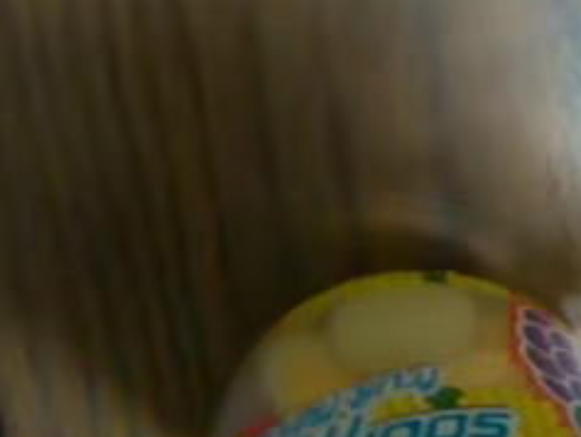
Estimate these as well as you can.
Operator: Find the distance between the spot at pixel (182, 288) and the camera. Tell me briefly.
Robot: 0.116 m, roughly.
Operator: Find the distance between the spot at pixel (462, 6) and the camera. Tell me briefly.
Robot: 0.096 m, roughly.
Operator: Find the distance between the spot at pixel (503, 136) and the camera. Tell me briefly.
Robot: 0.102 m, roughly.
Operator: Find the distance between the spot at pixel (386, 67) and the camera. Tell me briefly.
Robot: 0.100 m, roughly.
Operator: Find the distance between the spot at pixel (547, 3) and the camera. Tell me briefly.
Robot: 0.095 m, roughly.
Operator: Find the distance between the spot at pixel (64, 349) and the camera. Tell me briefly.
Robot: 0.123 m, roughly.
